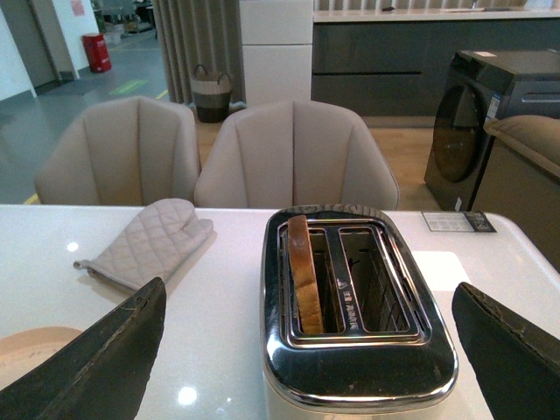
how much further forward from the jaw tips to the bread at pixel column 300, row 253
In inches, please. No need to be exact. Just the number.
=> 7
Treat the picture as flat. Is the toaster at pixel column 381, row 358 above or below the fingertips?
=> Below
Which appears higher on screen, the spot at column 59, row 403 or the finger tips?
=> The finger tips
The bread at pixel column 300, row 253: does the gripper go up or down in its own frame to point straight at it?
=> down
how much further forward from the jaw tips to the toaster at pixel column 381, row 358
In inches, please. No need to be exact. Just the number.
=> 4
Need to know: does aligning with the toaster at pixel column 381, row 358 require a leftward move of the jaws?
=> No
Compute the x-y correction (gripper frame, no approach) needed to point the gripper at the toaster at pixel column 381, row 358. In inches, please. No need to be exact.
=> right 3, down 6
